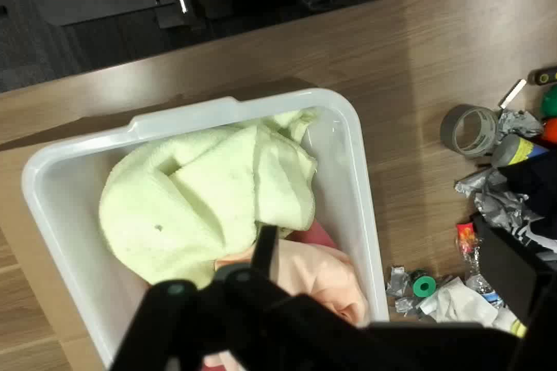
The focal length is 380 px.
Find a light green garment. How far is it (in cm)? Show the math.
Position in the image: (205, 201)
Endpoints: (101, 229), (311, 186)
Apparent size = √((311 − 101)² + (229 − 186)²) = 214 px
Actual size ≈ 20.4 cm
Distance = focal length × actual size ÷ apparent size = 380 × 20.4 ÷ 214 = 36.2 cm
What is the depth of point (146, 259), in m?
0.36
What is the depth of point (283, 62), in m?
0.62
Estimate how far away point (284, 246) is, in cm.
34.9
